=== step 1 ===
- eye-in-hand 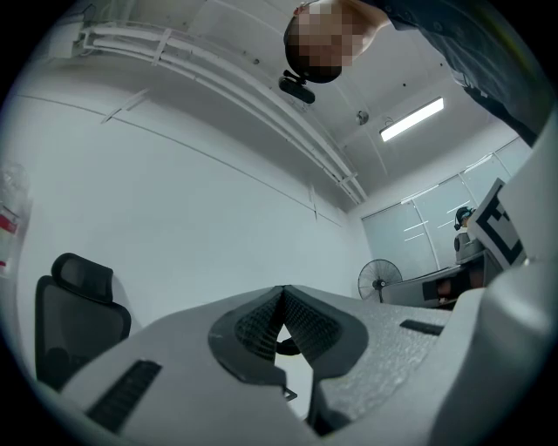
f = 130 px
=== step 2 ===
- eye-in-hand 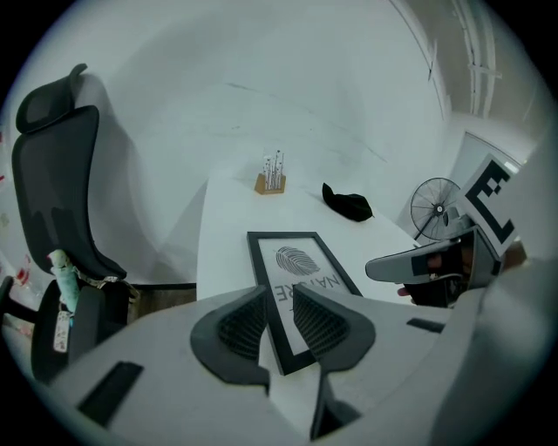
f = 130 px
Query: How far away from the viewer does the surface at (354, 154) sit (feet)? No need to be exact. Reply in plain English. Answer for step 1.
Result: Roughly 8 feet.
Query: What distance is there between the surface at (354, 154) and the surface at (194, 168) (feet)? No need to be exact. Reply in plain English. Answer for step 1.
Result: Close to 10 feet.
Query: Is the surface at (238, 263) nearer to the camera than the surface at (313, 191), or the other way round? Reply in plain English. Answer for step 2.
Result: It's the surface at (238, 263).
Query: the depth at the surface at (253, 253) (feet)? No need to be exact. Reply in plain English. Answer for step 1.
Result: Depth: 3 feet.
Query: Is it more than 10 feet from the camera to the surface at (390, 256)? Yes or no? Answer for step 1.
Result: No
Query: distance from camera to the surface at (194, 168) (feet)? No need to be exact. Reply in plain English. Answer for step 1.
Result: 3 feet or so.
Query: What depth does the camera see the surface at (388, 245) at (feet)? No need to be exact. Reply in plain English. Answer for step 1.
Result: 6 feet from the camera.
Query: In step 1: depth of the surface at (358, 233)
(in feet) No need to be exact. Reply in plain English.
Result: I'd say 8 feet.
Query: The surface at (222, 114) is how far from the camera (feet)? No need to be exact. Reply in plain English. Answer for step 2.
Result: It's about 1 foot away.
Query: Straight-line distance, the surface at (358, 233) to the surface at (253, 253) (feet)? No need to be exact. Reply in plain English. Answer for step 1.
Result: Just about 8 feet.
